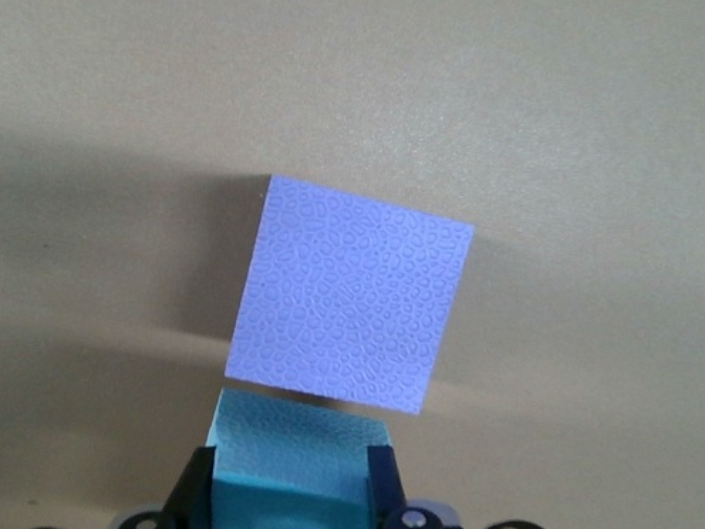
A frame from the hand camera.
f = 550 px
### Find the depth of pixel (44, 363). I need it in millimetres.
202 millimetres

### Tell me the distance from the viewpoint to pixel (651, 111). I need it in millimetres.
218 millimetres

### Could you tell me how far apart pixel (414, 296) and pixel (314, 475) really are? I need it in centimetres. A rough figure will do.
6 centimetres

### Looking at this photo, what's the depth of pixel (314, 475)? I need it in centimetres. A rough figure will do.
14 centimetres

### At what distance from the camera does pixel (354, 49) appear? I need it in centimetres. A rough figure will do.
20 centimetres

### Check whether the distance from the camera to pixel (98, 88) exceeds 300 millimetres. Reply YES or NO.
NO

